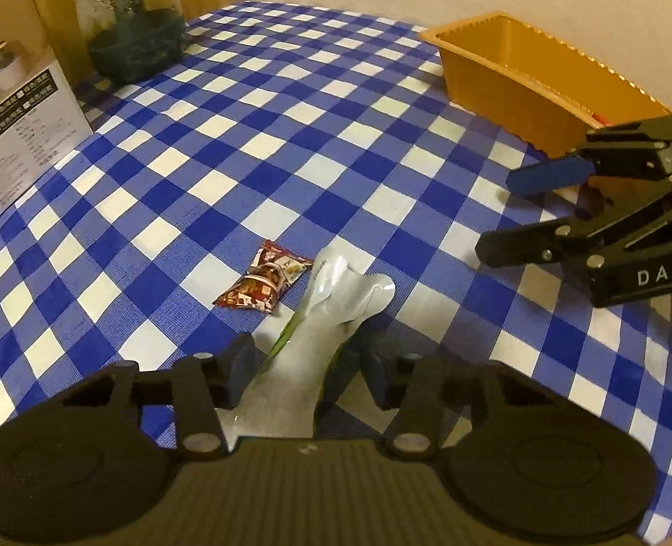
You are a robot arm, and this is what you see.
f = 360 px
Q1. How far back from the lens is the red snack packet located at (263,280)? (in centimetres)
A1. Depth: 18 cm.

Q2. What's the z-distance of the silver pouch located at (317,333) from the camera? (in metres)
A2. Roughly 0.16 m from the viewpoint.

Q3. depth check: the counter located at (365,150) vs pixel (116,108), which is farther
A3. Probably pixel (116,108).

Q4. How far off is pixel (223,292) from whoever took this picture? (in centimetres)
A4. Somewhere near 18 cm.

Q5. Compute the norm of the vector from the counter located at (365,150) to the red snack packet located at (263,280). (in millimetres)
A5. roughly 140 mm

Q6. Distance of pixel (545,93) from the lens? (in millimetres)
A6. 211 mm or so.

